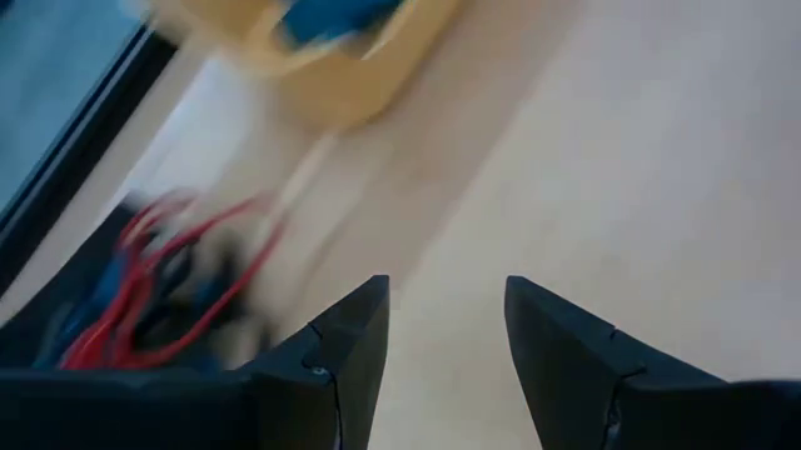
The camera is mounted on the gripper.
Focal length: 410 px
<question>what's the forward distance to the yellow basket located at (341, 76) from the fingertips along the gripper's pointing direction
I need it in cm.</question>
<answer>8.9 centimetres.</answer>
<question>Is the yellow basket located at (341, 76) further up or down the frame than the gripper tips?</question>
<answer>Up.</answer>
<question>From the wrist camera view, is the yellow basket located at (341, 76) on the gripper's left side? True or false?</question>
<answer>True.</answer>
